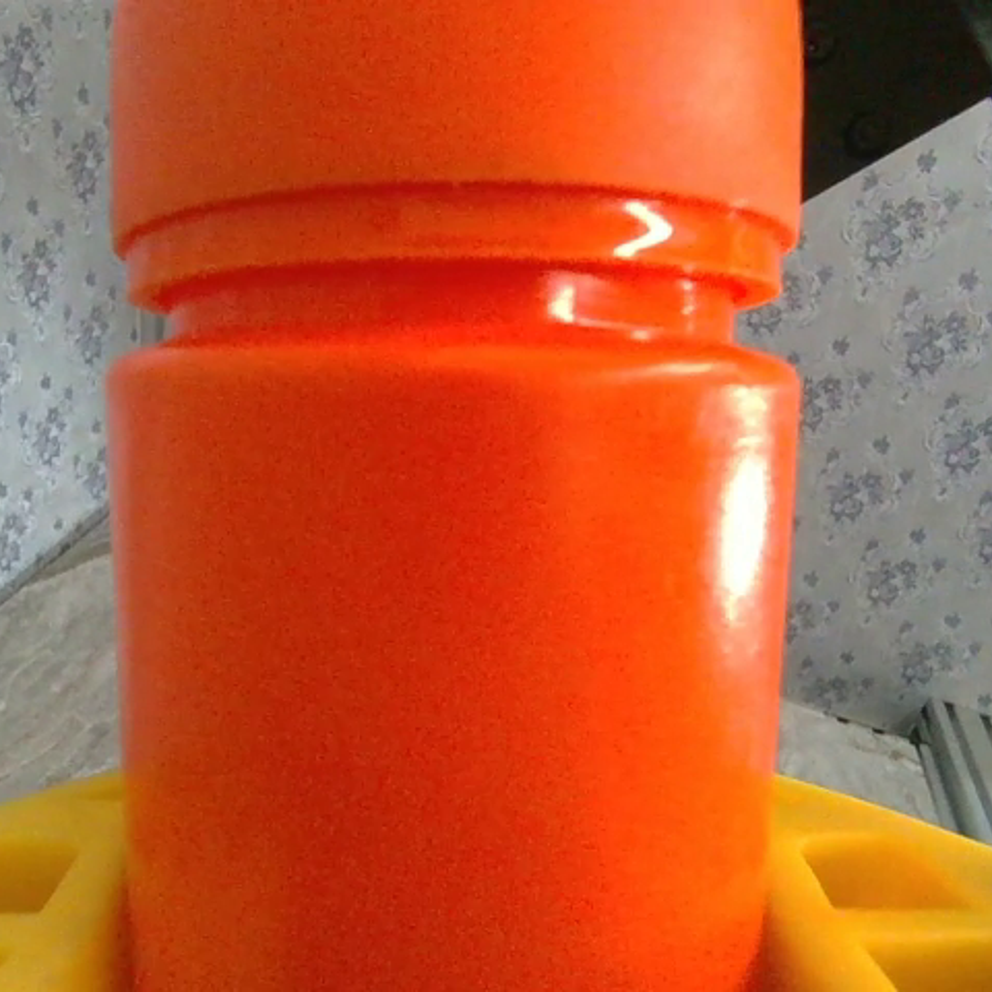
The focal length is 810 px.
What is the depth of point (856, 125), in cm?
11.5
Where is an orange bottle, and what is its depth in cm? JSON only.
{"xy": [453, 449], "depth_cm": 4.6}
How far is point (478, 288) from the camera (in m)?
0.049
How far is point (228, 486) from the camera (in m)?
0.049
